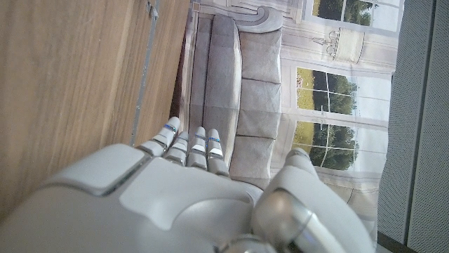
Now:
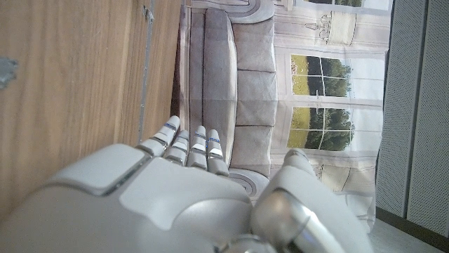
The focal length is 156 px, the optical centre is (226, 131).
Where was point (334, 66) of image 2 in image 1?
[341, 82]
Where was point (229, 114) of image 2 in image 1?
[230, 122]
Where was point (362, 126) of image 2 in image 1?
[366, 146]
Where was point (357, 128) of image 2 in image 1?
[361, 148]
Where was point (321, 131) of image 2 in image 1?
[324, 148]
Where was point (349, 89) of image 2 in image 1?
[355, 107]
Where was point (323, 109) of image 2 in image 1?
[328, 126]
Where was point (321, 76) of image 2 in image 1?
[327, 92]
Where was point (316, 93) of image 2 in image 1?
[321, 109]
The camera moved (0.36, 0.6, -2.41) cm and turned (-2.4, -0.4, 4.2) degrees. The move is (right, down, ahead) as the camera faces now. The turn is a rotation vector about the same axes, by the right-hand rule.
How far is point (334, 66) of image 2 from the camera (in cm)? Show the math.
In image 1: (341, 82)
Lens distortion: small, but non-square pixels can throw off triangulation
Depth: about 62.2 cm
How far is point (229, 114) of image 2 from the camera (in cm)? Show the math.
In image 1: (230, 122)
Lens distortion: small
Corrected for the turn = (230, 122) rotated by (2.4, 0.4, -4.2) degrees = (230, 115)
Shift in x = 230 - 229 = 1 px, too small to triangulate
Depth: about 56.9 cm
